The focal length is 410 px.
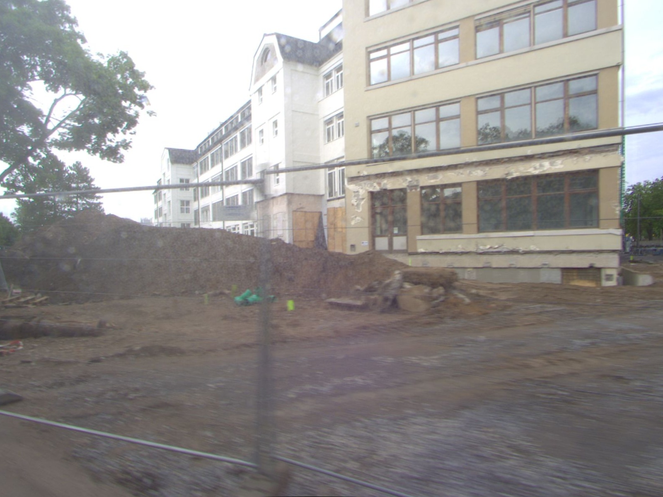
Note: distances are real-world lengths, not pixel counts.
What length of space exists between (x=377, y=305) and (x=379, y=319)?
2.37ft

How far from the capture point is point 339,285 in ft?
41.7

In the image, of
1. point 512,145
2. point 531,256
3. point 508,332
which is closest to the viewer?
point 512,145

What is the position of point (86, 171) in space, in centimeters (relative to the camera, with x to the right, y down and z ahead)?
(-4154, -1261, 6710)

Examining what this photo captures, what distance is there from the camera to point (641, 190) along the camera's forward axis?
272ft

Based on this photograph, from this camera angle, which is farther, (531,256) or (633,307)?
(531,256)

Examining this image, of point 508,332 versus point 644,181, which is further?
point 644,181

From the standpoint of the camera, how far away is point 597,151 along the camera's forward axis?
1880cm

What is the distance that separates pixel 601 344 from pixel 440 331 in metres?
2.45

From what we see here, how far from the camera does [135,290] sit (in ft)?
41.1

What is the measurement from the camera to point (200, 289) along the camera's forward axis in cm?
1294

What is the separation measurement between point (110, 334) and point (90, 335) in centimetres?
33

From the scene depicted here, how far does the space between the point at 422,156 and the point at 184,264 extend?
42.4 feet

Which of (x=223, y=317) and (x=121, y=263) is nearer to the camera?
(x=223, y=317)

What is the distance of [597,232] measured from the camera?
1869 cm

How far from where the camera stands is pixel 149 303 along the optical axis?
1072 cm

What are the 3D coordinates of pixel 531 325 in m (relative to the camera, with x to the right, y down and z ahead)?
(3.89, 1.45, 8.14)

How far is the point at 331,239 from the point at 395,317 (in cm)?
2747

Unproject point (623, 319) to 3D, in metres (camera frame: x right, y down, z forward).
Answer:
(6.01, 1.43, 8.71)

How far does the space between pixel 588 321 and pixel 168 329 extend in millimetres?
8450

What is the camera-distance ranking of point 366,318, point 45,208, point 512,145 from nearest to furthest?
point 512,145 → point 366,318 → point 45,208

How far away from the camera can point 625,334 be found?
23.9 ft

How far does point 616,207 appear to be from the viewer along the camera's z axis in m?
18.4
